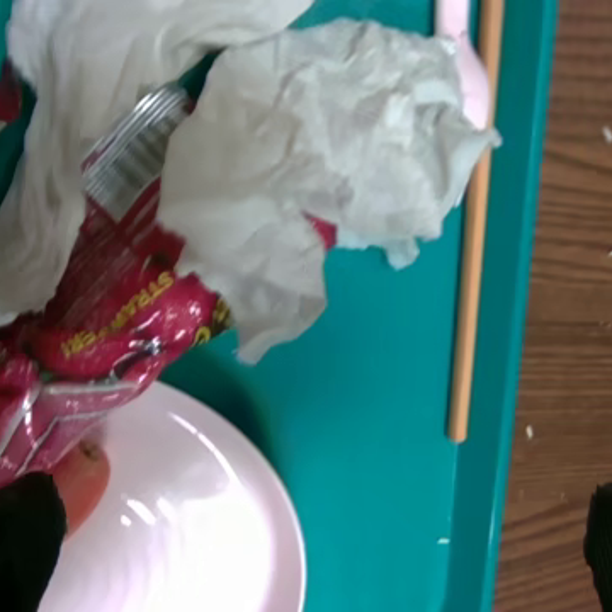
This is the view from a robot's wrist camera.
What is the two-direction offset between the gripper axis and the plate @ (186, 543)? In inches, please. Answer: Move the gripper 2.0 inches left and 3.8 inches down.
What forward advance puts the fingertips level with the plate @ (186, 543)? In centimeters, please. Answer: 7.5 centimeters ahead.
